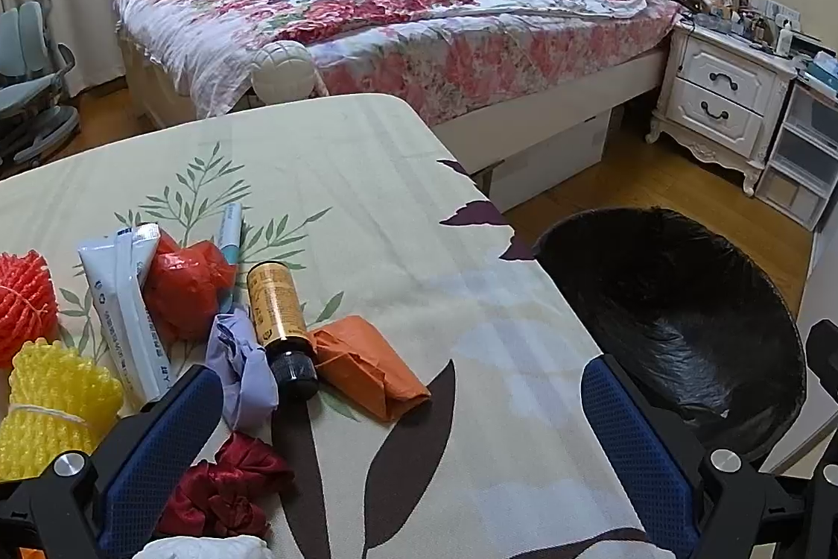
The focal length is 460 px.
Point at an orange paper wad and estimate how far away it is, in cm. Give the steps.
Position in the image: (358, 362)
Edge pixels: (340, 391), (392, 347)
Span in the image = sqrt((392 - 340)**2 + (391 - 347)**2) = 68 px
Actual span ~ 2.9 cm
Distance from the camera = focal length * actual span / span in the image = 460 * 2.9 / 68 = 19.6 cm
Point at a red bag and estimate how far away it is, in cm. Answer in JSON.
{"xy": [185, 281], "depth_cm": 19.4}
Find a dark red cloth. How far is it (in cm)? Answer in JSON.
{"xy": [209, 500], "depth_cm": 13.0}
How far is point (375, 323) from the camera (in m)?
0.221
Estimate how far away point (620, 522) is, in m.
0.142
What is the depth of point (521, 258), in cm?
26.4
